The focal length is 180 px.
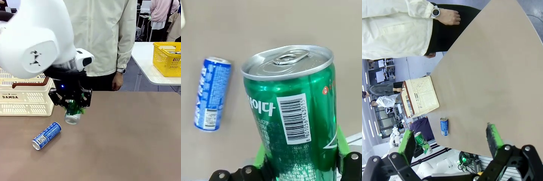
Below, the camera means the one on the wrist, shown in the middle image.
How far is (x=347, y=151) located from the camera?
106mm

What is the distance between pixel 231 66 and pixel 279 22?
128mm

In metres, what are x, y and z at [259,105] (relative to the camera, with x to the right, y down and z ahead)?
(-0.006, 0.008, 0.093)

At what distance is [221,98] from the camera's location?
32.9 centimetres

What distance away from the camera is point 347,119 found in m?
0.368

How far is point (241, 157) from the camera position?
39.0 cm

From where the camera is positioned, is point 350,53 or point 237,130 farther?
point 237,130

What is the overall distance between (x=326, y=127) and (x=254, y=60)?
58 mm

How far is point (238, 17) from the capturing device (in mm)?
337

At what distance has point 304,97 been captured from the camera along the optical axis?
8.5 centimetres

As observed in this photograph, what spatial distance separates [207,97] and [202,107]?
23 millimetres

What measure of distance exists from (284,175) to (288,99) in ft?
0.182

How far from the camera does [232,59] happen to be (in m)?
0.352

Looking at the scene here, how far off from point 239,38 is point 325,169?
11.81 inches

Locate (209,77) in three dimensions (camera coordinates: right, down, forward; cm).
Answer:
(-11.0, -2.2, 30.9)

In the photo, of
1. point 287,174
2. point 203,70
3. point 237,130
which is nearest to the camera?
point 287,174

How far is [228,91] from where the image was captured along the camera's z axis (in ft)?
1.192

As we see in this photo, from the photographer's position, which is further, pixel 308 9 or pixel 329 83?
pixel 308 9

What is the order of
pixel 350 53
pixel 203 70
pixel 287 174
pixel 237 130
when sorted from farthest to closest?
pixel 237 130, pixel 350 53, pixel 203 70, pixel 287 174

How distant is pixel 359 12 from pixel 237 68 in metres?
0.279

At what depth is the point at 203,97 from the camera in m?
0.317

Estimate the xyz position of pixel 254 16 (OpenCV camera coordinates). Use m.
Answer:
(-0.035, -0.143, 0.336)

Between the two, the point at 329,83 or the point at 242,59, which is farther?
the point at 242,59
